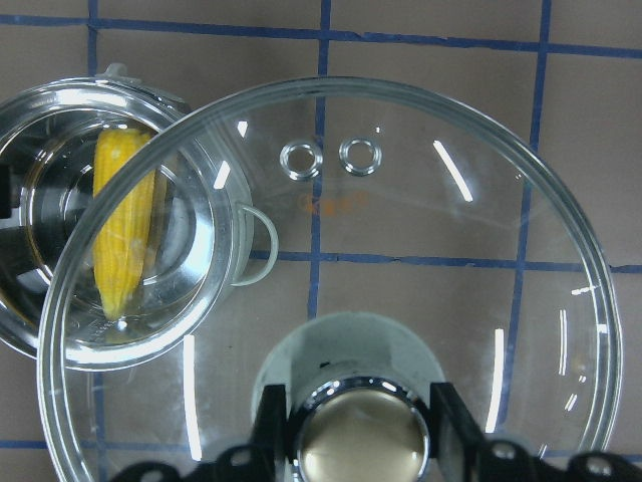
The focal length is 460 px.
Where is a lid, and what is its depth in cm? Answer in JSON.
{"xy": [439, 258], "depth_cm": 52.8}
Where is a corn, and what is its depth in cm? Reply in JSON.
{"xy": [121, 241], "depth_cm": 38.6}
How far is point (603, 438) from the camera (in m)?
0.211
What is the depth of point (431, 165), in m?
0.507
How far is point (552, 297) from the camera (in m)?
0.538
